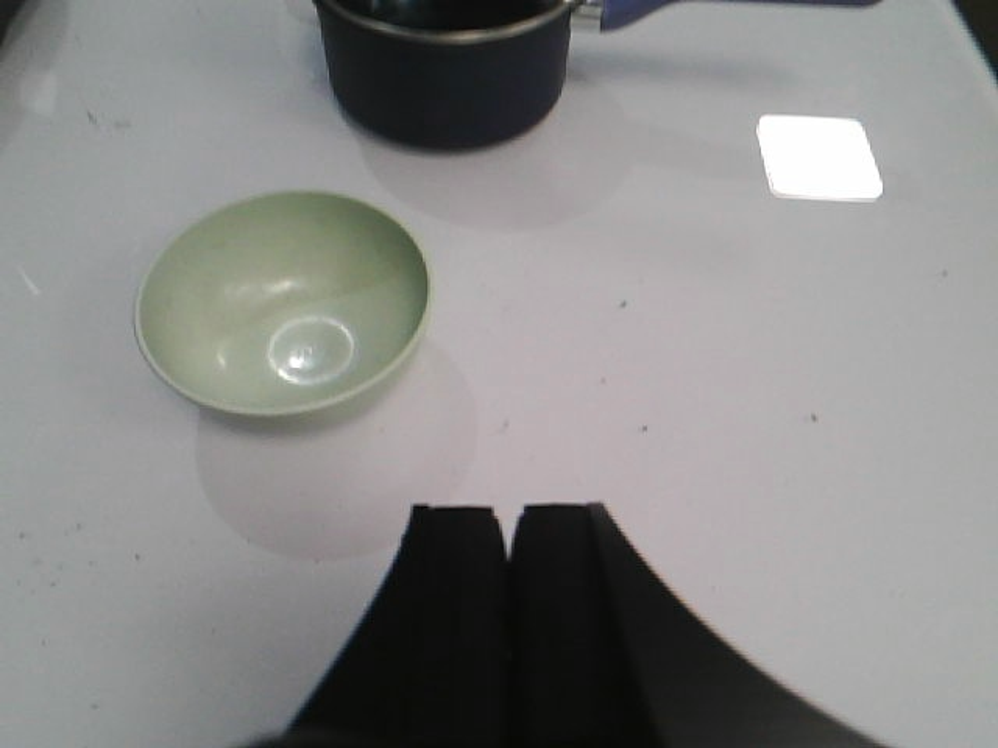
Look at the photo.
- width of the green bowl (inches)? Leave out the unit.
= 5.3
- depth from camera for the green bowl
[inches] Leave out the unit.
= 16.8
